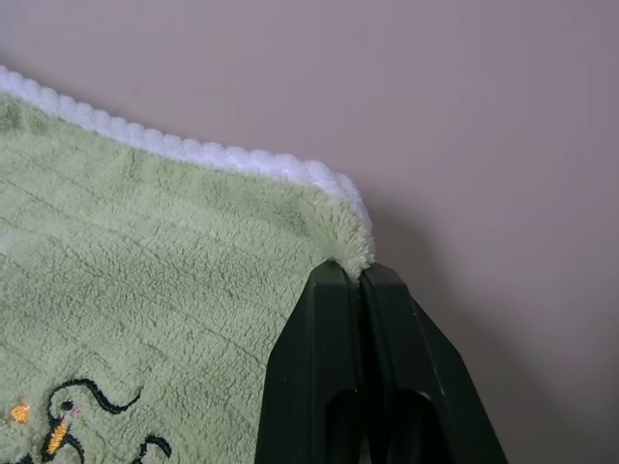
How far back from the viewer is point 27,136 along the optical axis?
5.57 inches

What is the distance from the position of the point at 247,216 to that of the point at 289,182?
1.8cm

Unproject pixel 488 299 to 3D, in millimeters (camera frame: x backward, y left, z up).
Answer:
(-112, -55, -20)

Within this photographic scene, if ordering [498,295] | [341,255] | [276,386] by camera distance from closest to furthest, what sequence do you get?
[276,386]
[341,255]
[498,295]

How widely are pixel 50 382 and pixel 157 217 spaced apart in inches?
2.04

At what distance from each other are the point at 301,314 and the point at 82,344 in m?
0.068

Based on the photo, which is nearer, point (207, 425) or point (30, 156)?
point (207, 425)

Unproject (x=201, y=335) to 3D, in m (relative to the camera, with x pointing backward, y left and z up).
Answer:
(-0.097, 0.026, -0.026)

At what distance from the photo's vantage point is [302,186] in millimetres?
95

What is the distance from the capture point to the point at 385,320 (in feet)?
0.223

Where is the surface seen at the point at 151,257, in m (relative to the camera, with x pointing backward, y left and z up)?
(-0.108, 0.044, -0.007)

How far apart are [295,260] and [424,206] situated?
0.159ft

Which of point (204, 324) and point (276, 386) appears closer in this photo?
point (276, 386)

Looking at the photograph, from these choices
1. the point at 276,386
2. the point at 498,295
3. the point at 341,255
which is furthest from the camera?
the point at 498,295

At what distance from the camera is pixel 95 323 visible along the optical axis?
0.104 meters

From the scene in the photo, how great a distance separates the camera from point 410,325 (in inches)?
2.65

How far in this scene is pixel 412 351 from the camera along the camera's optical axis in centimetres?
6.3

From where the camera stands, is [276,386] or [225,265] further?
[225,265]

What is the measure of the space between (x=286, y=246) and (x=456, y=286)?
5.3 centimetres

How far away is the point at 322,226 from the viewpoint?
0.302 feet

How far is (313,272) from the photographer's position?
0.080 meters

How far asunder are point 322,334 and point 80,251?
3.36 inches

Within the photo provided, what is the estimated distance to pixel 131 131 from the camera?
13.1 centimetres
